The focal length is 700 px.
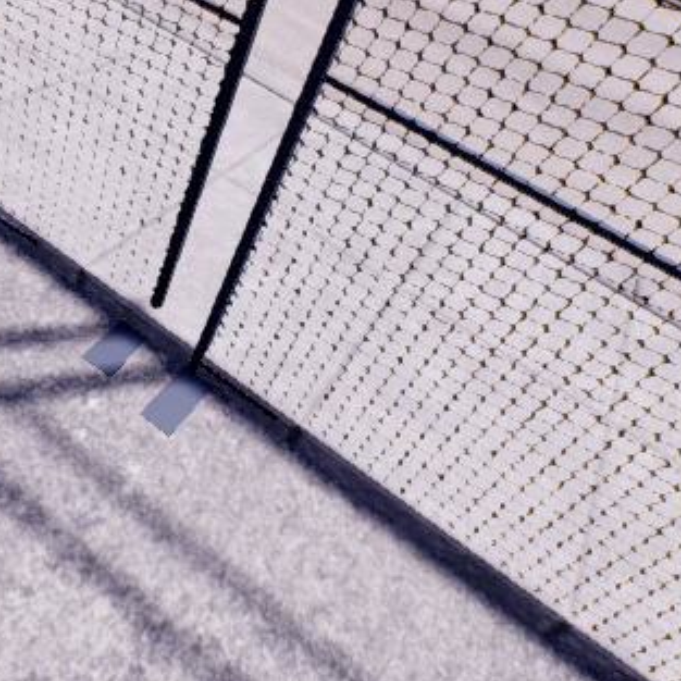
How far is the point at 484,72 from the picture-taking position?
7.67 metres

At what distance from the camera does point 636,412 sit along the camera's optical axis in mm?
4165

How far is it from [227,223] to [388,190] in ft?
4.44

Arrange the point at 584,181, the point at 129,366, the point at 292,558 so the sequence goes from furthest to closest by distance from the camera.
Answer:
1. the point at 584,181
2. the point at 129,366
3. the point at 292,558

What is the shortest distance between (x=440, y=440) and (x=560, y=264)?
2.04 m

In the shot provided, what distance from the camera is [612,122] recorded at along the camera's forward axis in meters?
7.98

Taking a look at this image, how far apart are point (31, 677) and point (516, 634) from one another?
6.12 feet

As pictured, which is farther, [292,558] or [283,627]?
[292,558]

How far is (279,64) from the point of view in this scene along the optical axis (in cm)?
601

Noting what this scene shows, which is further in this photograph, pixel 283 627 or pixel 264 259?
pixel 264 259

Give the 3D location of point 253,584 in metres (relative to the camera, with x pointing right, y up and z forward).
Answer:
(-0.35, -0.89, 2.75)

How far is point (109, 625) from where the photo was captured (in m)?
2.42

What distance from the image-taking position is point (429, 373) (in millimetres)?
3697

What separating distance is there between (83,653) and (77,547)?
35cm

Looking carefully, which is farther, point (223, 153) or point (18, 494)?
point (223, 153)

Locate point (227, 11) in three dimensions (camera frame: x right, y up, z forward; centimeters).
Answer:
(-38, 113, 222)

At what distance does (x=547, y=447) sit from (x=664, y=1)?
42.5 feet

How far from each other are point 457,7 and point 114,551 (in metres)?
8.56

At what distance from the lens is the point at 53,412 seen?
2.80 m

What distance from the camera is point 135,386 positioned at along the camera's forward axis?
10.0 ft

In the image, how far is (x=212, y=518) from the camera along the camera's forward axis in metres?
2.83

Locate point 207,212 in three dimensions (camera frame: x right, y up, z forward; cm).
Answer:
(-76, 74, 382)

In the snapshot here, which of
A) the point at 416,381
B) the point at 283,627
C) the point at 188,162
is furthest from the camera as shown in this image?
the point at 188,162
